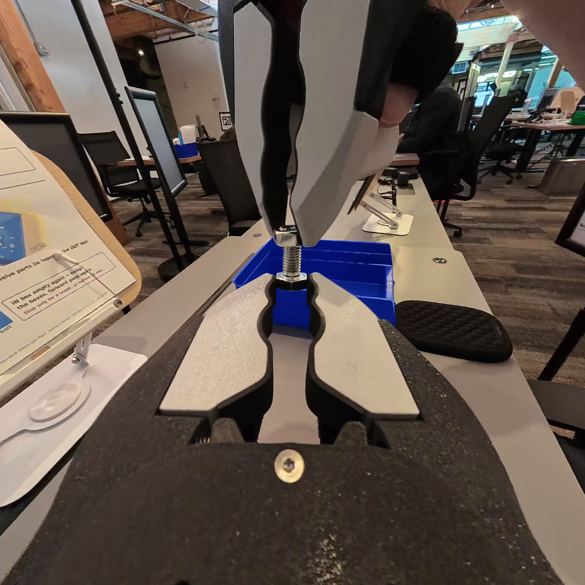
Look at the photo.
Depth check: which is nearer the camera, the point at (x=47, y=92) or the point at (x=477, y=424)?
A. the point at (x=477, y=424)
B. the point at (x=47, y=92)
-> A.
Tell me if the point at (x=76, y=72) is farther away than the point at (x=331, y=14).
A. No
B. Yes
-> B.
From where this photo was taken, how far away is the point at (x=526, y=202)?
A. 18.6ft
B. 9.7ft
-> B.
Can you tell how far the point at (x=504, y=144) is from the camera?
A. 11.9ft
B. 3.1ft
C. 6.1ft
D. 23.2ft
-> A.
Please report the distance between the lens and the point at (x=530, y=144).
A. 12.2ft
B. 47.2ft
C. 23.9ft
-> A.
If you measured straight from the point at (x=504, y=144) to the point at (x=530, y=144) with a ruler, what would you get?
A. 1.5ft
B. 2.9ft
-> A.
